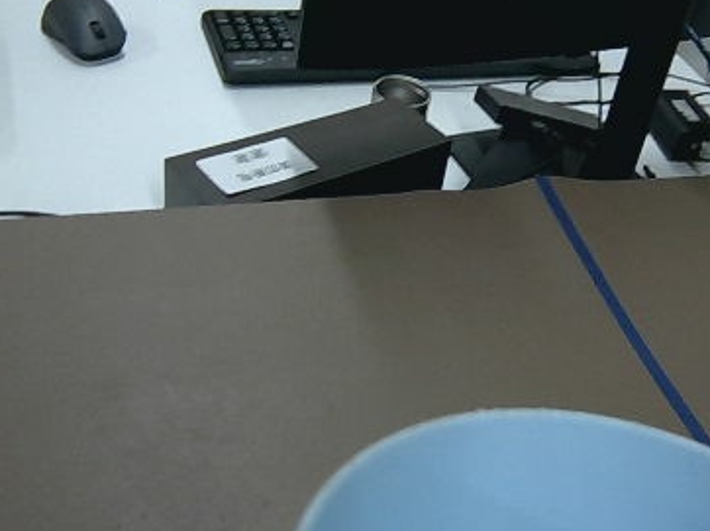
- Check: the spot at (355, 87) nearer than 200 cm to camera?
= yes
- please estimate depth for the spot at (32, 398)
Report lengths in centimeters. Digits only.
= 47.8
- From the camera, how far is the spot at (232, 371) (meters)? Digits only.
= 0.504
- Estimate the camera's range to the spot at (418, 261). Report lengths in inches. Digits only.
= 23.3
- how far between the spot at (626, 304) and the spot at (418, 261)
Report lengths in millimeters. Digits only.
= 140
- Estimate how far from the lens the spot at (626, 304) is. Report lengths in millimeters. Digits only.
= 580
